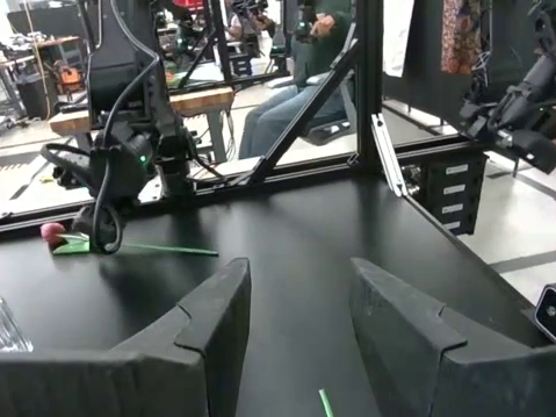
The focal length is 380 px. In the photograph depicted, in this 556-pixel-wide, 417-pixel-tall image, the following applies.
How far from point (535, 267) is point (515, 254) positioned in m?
0.11

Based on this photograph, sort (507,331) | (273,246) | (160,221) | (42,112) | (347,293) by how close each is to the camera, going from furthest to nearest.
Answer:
(42,112) > (160,221) > (273,246) > (347,293) > (507,331)

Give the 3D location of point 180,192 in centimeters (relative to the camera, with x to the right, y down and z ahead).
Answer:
(-17.5, -2.9, 67.1)

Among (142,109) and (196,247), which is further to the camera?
(196,247)

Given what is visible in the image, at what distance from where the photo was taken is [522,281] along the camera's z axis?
66.02 inches

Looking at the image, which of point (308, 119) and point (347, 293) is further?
point (308, 119)

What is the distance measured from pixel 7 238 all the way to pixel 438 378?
0.77 metres

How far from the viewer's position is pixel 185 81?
175.4 centimetres

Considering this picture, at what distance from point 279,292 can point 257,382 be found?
0.405 ft

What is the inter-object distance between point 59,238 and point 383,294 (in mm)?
654

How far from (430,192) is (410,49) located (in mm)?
3088

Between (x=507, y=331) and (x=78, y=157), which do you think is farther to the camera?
(x=78, y=157)

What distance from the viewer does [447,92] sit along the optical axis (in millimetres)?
3051

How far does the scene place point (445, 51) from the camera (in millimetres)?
2866

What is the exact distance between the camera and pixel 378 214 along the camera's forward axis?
581 millimetres

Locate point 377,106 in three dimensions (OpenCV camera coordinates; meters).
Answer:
(0.175, -0.180, 0.666)

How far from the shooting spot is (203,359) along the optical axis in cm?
5.6

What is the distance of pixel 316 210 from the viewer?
61.3 centimetres

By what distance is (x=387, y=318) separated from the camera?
0.08m

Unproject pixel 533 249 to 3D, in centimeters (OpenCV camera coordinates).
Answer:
(125.6, 20.0, 186.1)

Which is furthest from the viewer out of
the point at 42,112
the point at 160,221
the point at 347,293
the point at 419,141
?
the point at 42,112

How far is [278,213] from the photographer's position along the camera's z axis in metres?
0.62

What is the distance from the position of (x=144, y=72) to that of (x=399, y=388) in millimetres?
455
